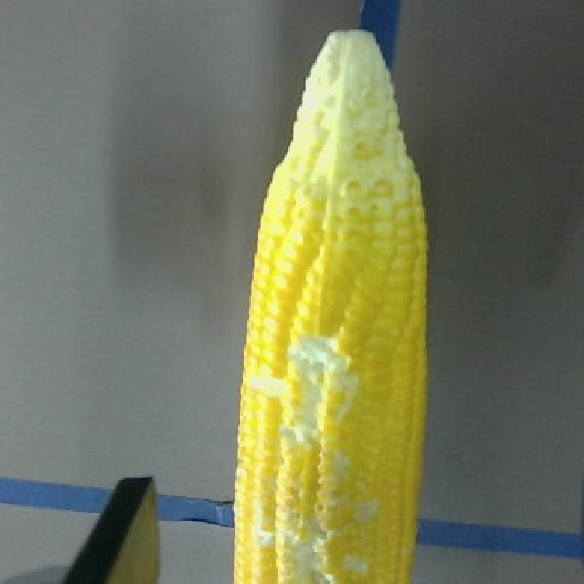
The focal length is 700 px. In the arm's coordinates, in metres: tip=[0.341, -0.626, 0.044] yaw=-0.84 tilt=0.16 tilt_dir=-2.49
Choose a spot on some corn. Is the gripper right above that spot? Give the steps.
Corn: pixel (334, 371)
Going straight down, the gripper lands at: (362, 460)
Error right in the picture: about -0.007 m
Error up in the picture: about 0.024 m
Picture right, in the arm's axes = (cos(yaw), sin(yaw)) = (cos(-0.84), sin(-0.84)) = (0.667, -0.745)
Picture up, in the arm's axes = (-sin(yaw), cos(yaw)) = (0.745, 0.667)
Move = error right * picture right + error up * picture up = -0.007 * (0.667, -0.745) + 0.024 * (0.745, 0.667) = (0.013, 0.021) m
Goal = tip + move = (0.341, -0.626) + (0.013, 0.021) = (0.354, -0.605) m
Distance to move = sqrt(0.013^2 + 0.021^2) = 0.025 m
Lined up (within 0.02 m)? 0.025 >= 0.02, so no
